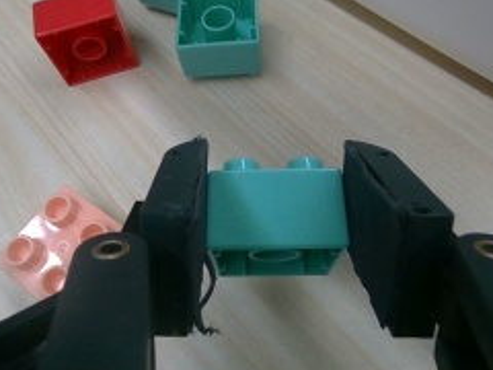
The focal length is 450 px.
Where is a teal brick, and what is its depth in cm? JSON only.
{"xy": [276, 212], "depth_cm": 9.6}
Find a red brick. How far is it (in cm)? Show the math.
Pixel: (85, 31)
Edges: (43, 48), (121, 22)
Span in pixels = sqrt((121 - 43)^2 + (48 - 22)^2) = 82 px
Physical span ≈ 3.2 cm
Distance from the camera = focal length * physical span / span in pixels = 450 * 3.2 / 82 = 17.6 cm
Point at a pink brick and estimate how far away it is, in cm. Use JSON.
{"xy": [54, 239], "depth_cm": 13.9}
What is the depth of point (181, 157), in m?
0.094
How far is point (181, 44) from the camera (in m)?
0.172
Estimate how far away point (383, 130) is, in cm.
16.8
